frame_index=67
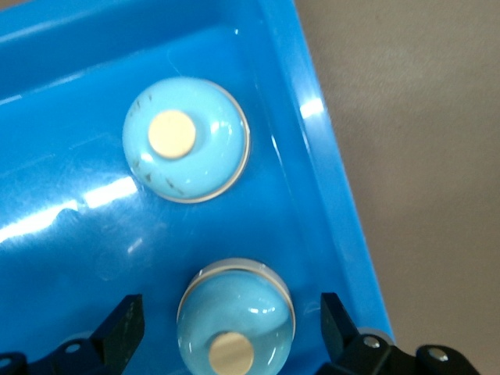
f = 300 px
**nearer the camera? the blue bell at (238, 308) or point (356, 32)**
blue bell at (238, 308)

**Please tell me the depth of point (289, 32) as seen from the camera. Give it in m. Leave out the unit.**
0.132

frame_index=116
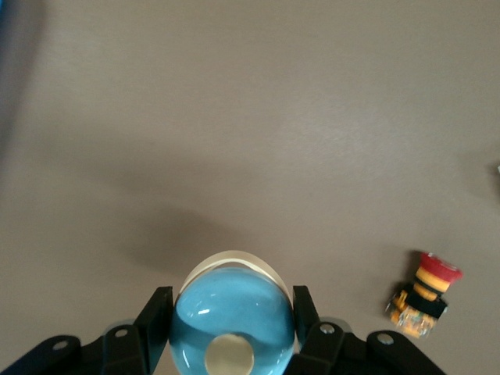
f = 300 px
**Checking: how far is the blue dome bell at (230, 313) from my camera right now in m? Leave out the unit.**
0.121

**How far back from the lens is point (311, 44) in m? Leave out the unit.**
0.276

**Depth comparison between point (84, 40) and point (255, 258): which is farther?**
point (84, 40)

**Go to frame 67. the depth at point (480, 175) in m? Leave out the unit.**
0.166

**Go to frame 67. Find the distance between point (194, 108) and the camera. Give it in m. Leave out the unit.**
0.130

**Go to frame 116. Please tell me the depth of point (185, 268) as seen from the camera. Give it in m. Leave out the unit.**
0.299

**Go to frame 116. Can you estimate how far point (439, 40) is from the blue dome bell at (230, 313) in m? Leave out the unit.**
0.304

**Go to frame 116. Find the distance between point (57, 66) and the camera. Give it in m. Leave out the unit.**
0.274

